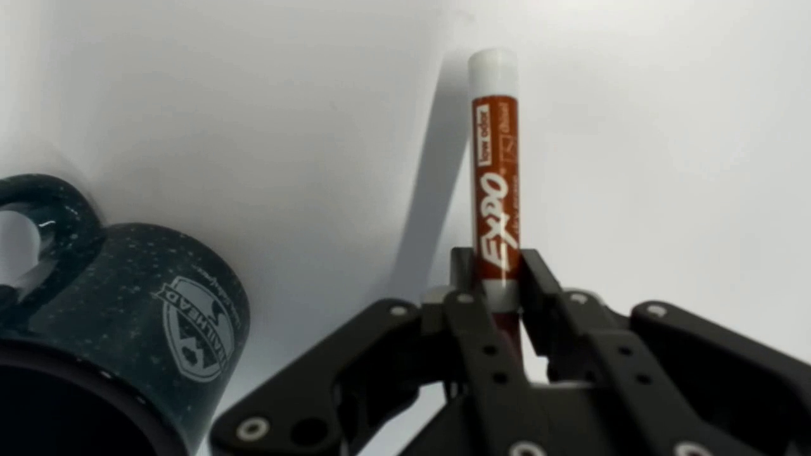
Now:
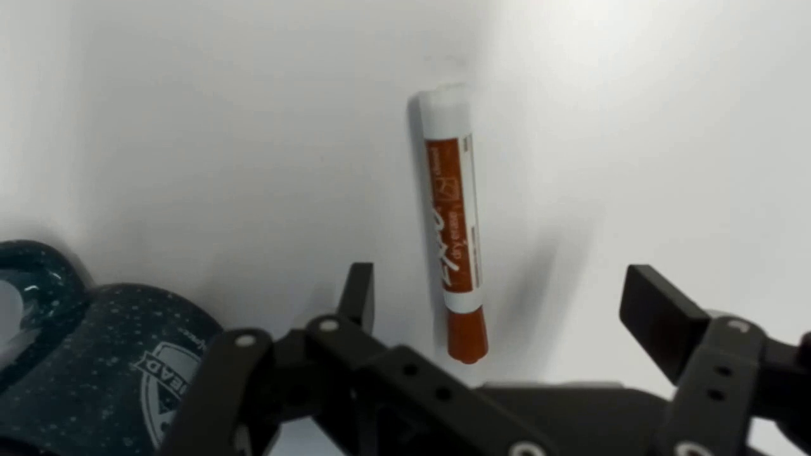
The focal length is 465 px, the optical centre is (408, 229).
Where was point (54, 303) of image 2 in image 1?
[73, 236]
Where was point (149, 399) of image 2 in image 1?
[170, 325]
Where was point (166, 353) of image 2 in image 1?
[183, 286]
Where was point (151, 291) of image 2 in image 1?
[164, 230]
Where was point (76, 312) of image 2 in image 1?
[94, 246]
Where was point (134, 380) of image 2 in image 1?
[156, 307]
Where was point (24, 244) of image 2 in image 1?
[43, 178]
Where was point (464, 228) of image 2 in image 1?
moved
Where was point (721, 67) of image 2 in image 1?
[716, 35]
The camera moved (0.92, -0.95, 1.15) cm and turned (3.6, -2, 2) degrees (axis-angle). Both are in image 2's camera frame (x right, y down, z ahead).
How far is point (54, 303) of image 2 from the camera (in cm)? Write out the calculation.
In image 1: (73, 236)
Lens distortion: small
Without the rotation = (73, 236) rotated by (-3.6, 2, -2) degrees = (97, 276)
Parallax in x = 97 - 54 = 43 px
Pixels from centre = 97 - 408 = -311 px
Depth = (focal length · move right - pixels from centre · move ahead) / parallax = (465 · 0.92 - (-311) · 1.15) / 43 = (427.8 - (-357.65)) / 43 = 785.45 / 43 = 18.3 cm
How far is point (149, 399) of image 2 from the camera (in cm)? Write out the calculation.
In image 1: (170, 325)
Lens distortion: small
Without the rotation = (170, 325) rotated by (-3.6, 2, -2) degrees = (191, 362)
Parallax in x = 191 - 149 = 42 px
Pixels from centre = 191 - 408 = -217 px
Depth = (focal length · move right - pixels from centre · move ahead) / parallax = (465 · 0.92 - (-217) · 1.15) / 42 = (427.8 - (-249.55)) / 42 = 677.35 / 42 = 16.1 cm
